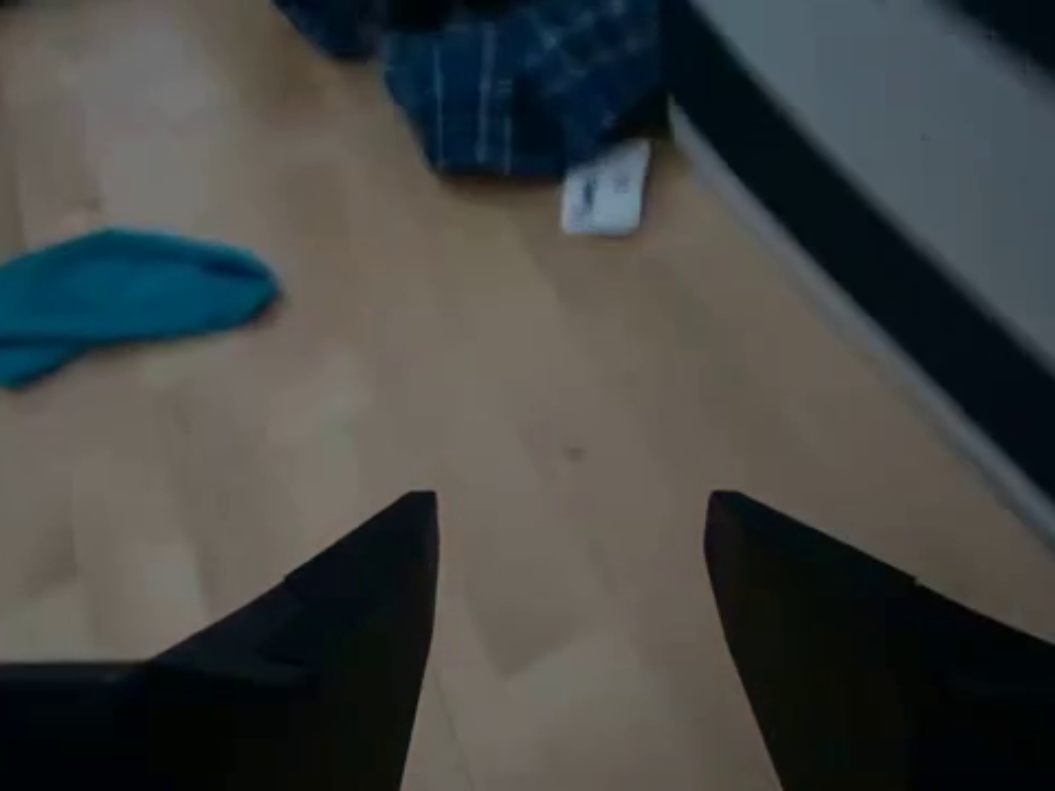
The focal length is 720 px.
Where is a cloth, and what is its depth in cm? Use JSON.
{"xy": [115, 286], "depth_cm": 32.4}
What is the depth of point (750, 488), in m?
0.257
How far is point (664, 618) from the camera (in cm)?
23.8
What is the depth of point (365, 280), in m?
0.338
